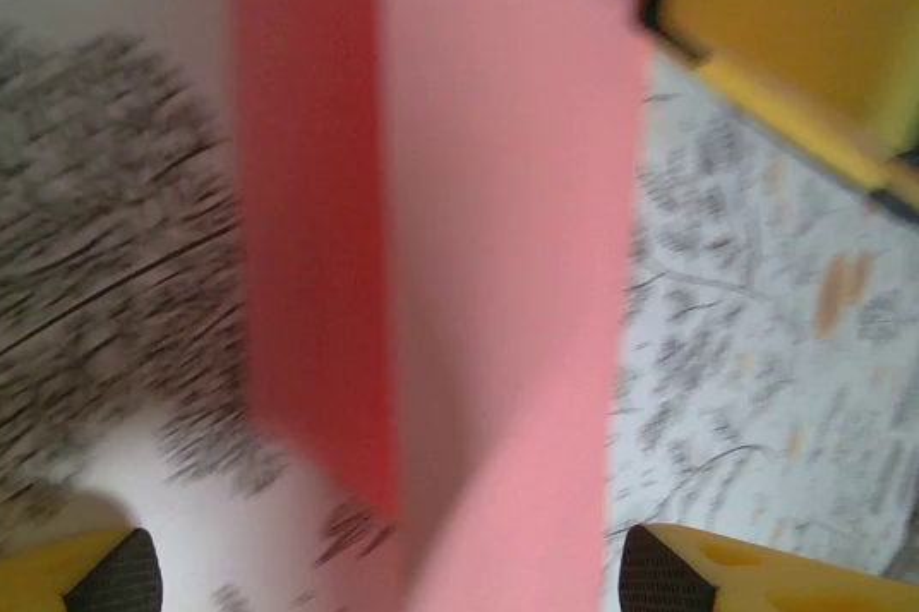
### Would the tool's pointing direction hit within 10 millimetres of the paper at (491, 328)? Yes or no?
No

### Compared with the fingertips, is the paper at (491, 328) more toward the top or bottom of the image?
Top

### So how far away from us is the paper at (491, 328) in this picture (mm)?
138 millimetres

